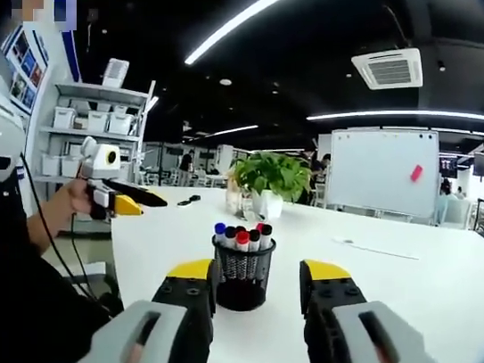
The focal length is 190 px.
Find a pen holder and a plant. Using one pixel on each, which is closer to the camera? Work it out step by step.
Pen holder: pixel (243, 270), depth ≈ 21.4 cm
Plant: pixel (282, 173), depth ≈ 74.4 cm
Compare the depths: 21.4 < 74.4
Answer: pen holder
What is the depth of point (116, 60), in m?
1.657
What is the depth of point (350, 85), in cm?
265.9
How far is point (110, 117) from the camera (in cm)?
171.7
